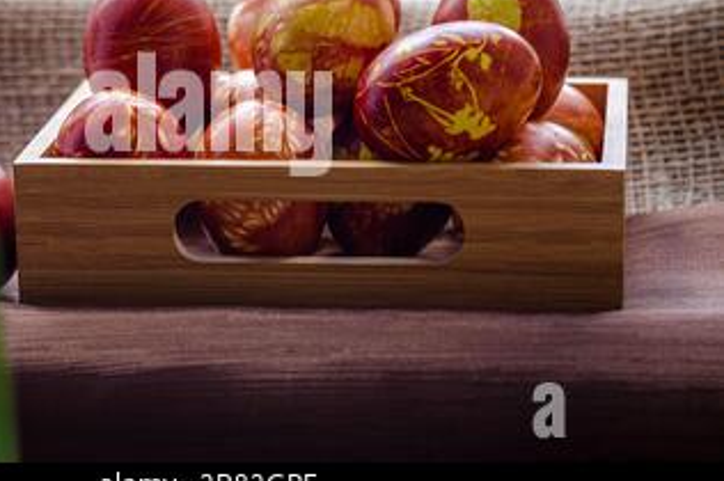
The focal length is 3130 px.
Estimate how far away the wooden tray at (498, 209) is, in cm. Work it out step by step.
Edges: (16, 194), (627, 194)
Actual size ~ 19.3 cm
Size in the image = 627 - 16 = 611 px
Distance = focal length * actual size / size in the image = 3130 * 19.3 / 611 = 98.9 cm
